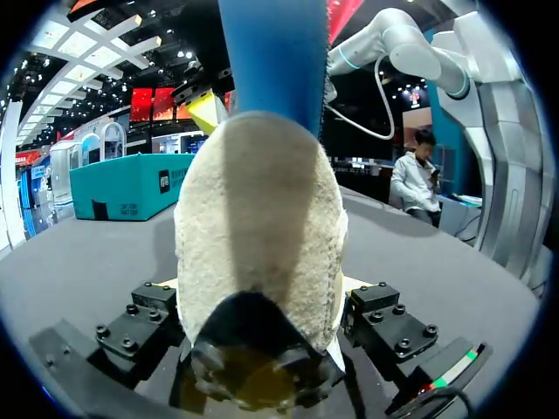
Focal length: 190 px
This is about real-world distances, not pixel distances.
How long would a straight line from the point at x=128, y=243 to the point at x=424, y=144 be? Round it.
1.89 metres.

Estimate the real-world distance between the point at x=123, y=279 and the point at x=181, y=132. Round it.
6.14 metres.

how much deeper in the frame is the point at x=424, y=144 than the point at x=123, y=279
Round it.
1.00 metres.

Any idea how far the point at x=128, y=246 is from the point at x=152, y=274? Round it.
0.10 metres.

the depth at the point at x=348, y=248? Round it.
0.23 metres.

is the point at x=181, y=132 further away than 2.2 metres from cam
Yes.

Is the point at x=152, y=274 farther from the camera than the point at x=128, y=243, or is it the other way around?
The point at x=128, y=243.

